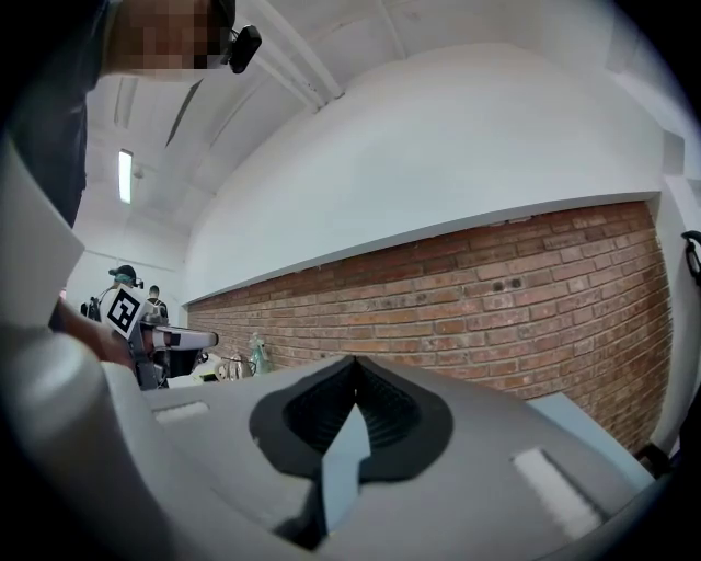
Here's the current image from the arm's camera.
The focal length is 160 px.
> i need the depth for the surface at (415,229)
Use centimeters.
The surface at (415,229) sits 51.8 cm from the camera.
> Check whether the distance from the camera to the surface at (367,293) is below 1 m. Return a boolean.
true
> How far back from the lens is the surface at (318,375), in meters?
Measured from the camera, the surface at (318,375) is 0.078 m away.
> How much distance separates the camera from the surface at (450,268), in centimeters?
The surface at (450,268) sits 56.6 cm from the camera.
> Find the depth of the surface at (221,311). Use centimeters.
The distance between the lens and the surface at (221,311) is 141.0 cm.
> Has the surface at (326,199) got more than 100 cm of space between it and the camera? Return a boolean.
false
